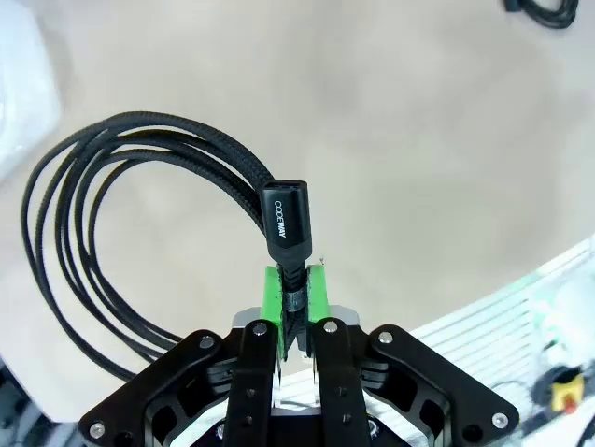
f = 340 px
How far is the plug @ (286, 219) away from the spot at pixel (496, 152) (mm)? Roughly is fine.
296mm.
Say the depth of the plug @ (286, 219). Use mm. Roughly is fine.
132mm.
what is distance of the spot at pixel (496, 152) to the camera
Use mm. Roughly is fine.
317mm.
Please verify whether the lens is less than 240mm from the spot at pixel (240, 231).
Nope.
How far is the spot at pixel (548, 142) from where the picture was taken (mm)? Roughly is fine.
314mm.
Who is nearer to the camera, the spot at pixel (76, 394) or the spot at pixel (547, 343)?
The spot at pixel (76, 394).
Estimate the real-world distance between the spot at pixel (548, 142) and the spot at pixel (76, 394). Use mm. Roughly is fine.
736mm.
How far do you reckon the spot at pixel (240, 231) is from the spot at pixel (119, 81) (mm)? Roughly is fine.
201mm.
